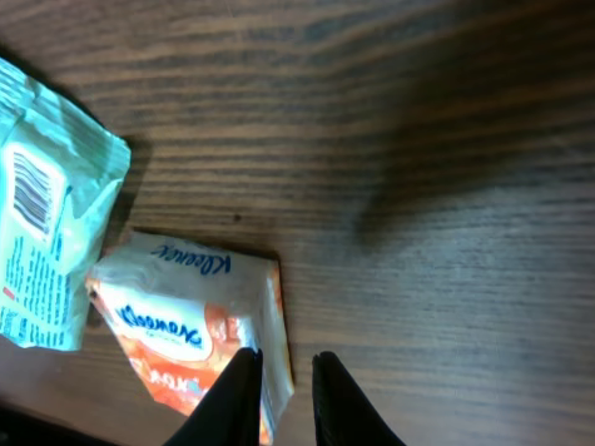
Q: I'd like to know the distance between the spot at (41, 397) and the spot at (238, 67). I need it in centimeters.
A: 35.5 centimeters
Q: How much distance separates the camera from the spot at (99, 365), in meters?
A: 0.225 meters
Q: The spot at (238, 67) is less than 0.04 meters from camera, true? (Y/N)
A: N
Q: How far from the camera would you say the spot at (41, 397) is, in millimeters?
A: 323 millimeters
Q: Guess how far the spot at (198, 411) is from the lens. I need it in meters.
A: 0.064 meters
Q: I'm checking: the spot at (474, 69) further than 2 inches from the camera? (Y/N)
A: Y
